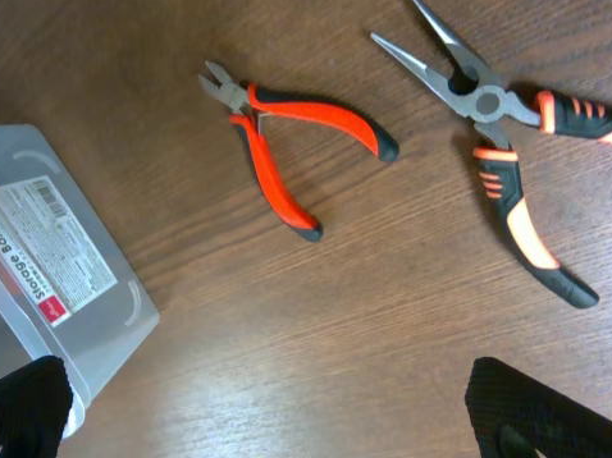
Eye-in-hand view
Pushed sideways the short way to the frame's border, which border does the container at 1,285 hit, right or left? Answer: left
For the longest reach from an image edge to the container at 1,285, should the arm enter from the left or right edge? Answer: right
